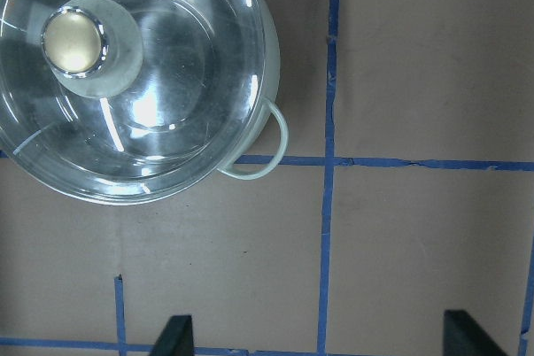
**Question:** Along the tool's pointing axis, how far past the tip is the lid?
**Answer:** Approx. 5.4 inches.

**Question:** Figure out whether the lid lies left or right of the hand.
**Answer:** Left, I think.

